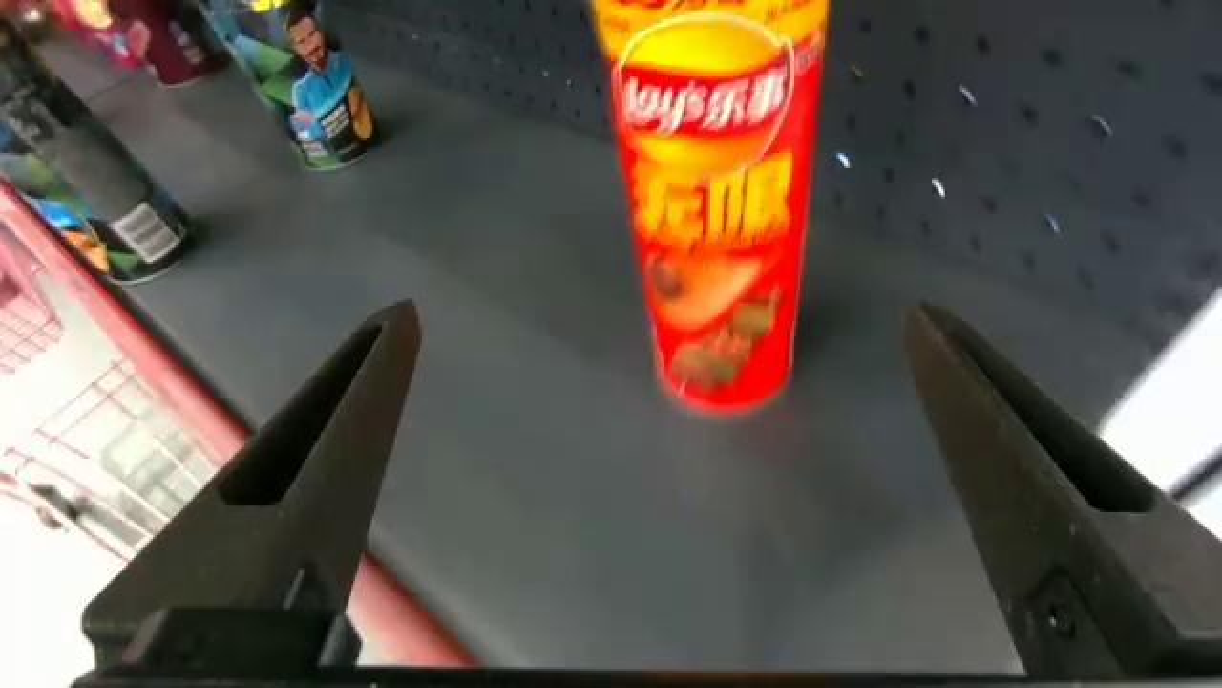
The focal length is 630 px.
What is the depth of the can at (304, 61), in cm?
43.8
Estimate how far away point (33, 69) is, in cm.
34.5
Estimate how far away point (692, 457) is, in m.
0.284
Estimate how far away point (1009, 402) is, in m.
0.094
